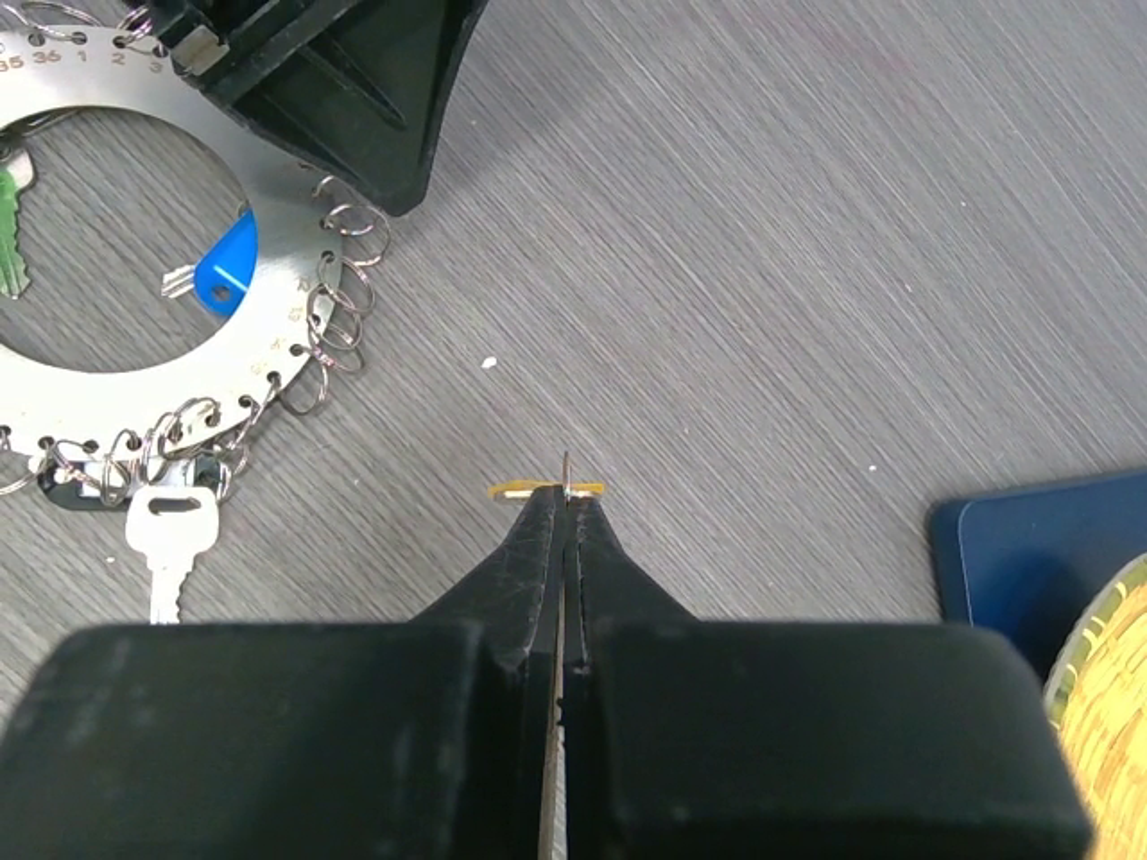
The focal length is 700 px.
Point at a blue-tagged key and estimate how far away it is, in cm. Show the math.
Pixel: (221, 278)
Opposite edges: (207, 254), (242, 299)
Span in the image = sqrt((242 - 207)^2 + (299 - 254)^2) = 57 px
Physical span ≈ 1.8 cm
Depth = focal length * physical span / span in the image = 700 * 1.8 / 57 = 22.1 cm
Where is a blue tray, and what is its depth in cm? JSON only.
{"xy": [1022, 556], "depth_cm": 31.6}
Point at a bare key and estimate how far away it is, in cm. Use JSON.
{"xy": [172, 520], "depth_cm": 21.5}
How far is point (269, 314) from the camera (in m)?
0.233
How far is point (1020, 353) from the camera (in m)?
0.344
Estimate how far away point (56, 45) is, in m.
0.224
